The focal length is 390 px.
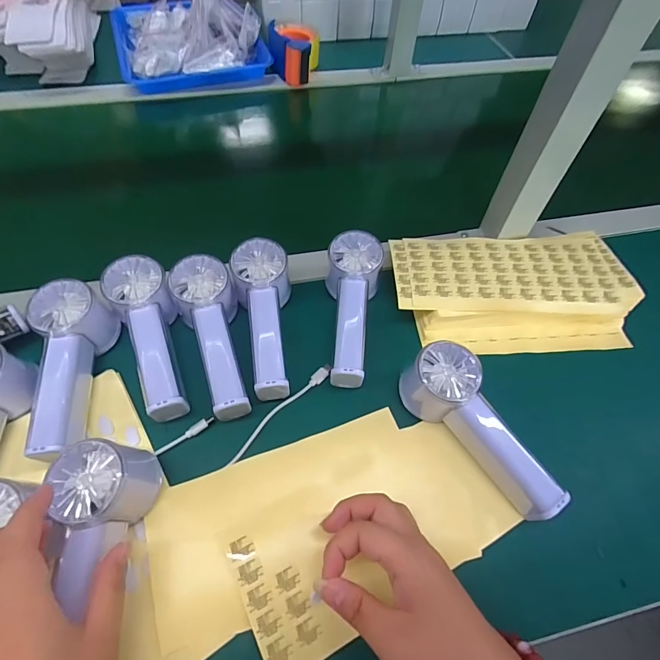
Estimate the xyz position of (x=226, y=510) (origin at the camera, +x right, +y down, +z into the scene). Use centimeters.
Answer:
(-8.1, 14.1, 30.3)

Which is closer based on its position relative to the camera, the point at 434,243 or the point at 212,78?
the point at 434,243

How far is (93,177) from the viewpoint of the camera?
0.712 metres

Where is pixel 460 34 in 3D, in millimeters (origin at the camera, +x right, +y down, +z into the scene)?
(275, -623, 818)

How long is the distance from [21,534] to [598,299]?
1.633 feet

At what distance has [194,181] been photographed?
30.02 inches

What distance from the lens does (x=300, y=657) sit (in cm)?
26.0

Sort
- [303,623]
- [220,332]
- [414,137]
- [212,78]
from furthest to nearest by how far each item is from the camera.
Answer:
[414,137] → [212,78] → [220,332] → [303,623]

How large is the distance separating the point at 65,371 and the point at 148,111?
0.565 m

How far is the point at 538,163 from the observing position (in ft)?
1.222

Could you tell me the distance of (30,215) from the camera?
0.703 metres

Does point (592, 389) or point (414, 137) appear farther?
point (414, 137)

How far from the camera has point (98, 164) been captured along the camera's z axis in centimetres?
70.6

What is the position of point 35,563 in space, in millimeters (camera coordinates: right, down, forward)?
(-152, 120, 200)

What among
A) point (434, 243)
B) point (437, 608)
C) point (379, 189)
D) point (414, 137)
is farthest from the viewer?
point (414, 137)

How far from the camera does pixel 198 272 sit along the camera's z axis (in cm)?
36.8

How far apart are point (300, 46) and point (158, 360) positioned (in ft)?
1.911

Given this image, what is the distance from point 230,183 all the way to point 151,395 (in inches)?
23.37

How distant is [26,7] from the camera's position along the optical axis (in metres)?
0.628

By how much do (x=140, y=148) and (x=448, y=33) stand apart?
667 millimetres

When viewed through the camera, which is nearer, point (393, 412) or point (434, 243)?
point (393, 412)

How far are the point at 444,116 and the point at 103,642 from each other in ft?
3.724

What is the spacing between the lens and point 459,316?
0.394 meters
